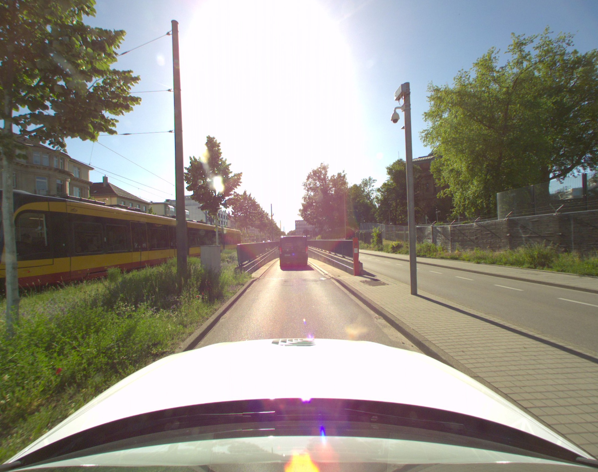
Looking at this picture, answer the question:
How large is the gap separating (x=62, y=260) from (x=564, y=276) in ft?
57.4

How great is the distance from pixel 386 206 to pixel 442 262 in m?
41.5

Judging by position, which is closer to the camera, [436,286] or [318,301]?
[318,301]

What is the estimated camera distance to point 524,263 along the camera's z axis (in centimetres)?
1179

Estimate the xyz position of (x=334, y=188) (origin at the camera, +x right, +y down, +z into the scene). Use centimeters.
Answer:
(901, -1198, 6729)

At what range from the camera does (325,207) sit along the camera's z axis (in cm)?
6630

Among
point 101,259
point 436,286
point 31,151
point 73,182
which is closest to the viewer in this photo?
point 31,151

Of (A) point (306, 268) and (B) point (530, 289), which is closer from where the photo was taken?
(B) point (530, 289)

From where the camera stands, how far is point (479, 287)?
822 cm

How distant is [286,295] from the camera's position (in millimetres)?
7699

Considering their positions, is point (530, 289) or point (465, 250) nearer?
point (530, 289)

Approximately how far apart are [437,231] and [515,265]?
28.9 ft

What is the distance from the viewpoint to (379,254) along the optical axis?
25.4 meters

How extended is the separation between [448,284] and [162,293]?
8523 millimetres

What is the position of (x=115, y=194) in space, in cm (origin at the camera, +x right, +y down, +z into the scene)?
(-3909, -864, 5439)

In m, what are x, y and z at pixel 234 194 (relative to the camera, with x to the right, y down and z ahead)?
(-3.33, -2.11, 13.39)

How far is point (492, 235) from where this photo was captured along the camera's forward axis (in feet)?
49.8

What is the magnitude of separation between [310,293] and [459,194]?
33528mm

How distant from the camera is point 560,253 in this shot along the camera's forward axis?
11.1 metres

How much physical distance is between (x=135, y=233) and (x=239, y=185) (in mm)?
6093

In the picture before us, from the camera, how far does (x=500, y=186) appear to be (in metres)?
29.0

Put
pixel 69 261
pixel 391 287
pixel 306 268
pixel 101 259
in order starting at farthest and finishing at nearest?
1. pixel 306 268
2. pixel 101 259
3. pixel 69 261
4. pixel 391 287

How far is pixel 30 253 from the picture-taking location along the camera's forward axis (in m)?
7.81
